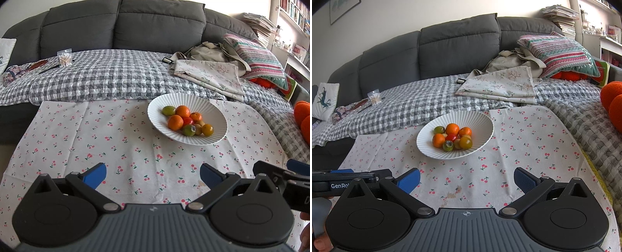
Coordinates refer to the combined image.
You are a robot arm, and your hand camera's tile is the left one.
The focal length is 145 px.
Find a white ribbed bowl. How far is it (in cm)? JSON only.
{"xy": [217, 116], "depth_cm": 38.2}
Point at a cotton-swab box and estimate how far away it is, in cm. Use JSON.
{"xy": [64, 57], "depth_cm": 49.4}
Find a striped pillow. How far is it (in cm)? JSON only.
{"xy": [256, 56], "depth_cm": 54.8}
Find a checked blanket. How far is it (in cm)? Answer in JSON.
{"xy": [108, 77], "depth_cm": 44.6}
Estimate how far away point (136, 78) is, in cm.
45.9
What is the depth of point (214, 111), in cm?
39.7
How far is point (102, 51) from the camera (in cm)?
72.9
